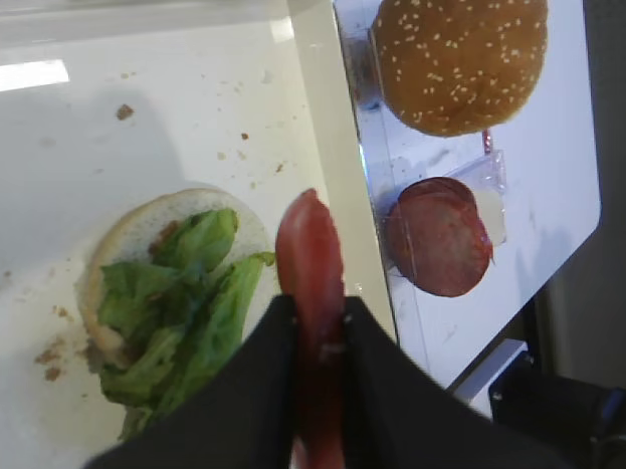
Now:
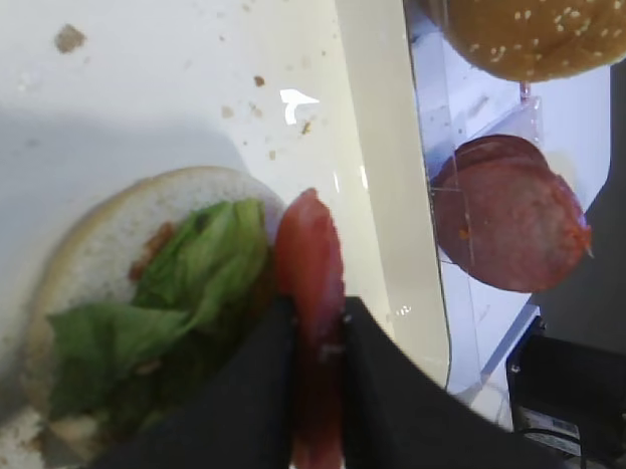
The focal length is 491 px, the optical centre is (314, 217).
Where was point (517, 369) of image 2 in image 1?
[499, 396]
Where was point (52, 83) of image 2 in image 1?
[112, 137]
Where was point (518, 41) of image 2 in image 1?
[430, 108]
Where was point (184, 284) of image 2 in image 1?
[181, 255]
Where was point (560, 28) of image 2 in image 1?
[456, 99]
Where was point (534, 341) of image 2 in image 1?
[518, 373]
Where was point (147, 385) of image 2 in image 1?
[154, 312]
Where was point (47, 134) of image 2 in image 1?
[107, 165]
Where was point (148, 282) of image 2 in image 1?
[159, 254]
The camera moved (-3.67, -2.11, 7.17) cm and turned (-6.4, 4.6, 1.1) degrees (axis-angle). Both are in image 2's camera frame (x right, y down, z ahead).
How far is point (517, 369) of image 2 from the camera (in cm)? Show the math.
Same point in image 1: (499, 396)
Lens distortion: small
Without the rotation = (499, 396) rotated by (6.4, -4.6, -1.1) degrees = (453, 329)
Disparity in x = 453 − 517 = -64 px
Pixels from centre = 453 − 314 = 139 px
Depth = (focal length × move right − pixels from centre × move ahead) / disparity = (491 × (-3.67) − 139 × 7.17) / (-64) = (-1801.97 − 996.63) / (-64) = -2798.6 / (-64) = 43.7 cm
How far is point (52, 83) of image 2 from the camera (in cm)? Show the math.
Same point in image 1: (112, 137)
Lens distortion: small
Without the rotation = (112, 137) rotated by (6.4, -4.6, -1.1) degrees = (56, 80)
Disparity in x = 56 − 52 = 4 px, too small to triangulate
Estimated depth ≈ 11.6 cm
